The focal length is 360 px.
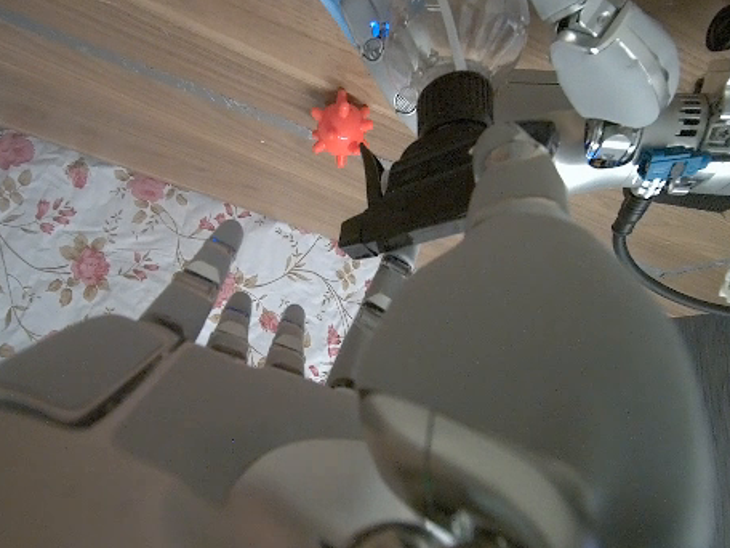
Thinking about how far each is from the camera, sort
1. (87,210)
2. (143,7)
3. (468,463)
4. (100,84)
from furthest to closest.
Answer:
(87,210)
(100,84)
(143,7)
(468,463)

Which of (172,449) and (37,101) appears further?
(37,101)

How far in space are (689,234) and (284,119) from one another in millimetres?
550

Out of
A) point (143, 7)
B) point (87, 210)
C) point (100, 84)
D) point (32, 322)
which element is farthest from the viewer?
point (87, 210)

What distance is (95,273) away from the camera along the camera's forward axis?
0.533m

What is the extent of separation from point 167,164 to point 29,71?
186 mm

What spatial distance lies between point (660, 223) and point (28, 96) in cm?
85.2

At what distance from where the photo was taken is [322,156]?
1.552ft

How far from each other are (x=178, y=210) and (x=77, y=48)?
10.98 inches

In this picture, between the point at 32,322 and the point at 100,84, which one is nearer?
the point at 100,84

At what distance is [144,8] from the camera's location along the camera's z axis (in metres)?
0.308

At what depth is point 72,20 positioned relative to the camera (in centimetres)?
32.3

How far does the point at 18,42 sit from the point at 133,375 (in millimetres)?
517

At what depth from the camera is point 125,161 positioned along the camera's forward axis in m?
0.544

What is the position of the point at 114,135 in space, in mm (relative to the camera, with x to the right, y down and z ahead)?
(-368, -188, 484)

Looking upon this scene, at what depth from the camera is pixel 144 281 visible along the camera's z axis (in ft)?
1.840

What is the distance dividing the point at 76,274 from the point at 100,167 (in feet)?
0.574

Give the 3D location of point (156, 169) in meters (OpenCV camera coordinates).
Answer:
(-0.348, -0.161, 0.556)

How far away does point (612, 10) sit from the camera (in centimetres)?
18.5

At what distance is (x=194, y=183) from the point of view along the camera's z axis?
582mm

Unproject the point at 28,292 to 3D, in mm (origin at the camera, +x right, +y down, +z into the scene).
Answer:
(-525, 26, 489)

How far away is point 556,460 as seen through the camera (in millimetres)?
47

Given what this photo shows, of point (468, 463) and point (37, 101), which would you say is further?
point (37, 101)
